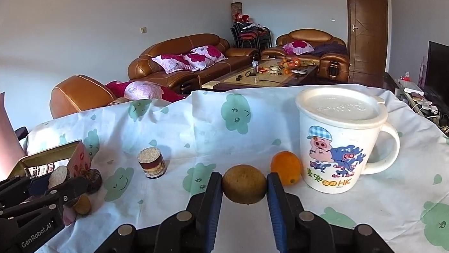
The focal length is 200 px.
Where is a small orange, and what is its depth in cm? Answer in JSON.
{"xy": [285, 163], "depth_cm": 21.3}
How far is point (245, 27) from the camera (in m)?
3.74
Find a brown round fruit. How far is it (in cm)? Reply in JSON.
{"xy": [244, 185], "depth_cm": 11.0}
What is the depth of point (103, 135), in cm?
29.6
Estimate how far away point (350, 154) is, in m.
0.16
